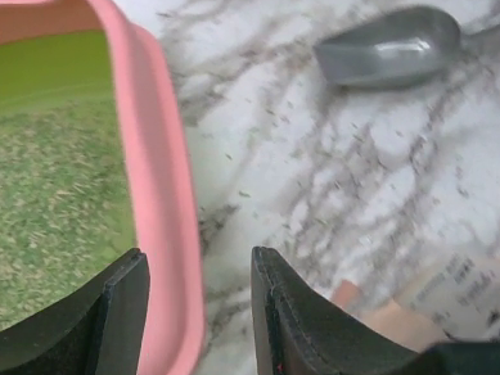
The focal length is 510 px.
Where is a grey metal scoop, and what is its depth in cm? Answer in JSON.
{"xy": [402, 48], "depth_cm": 52.2}
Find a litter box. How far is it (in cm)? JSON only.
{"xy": [0, 150], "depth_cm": 50.4}
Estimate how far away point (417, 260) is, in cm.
42.6
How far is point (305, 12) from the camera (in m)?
0.559
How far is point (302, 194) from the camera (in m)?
0.464
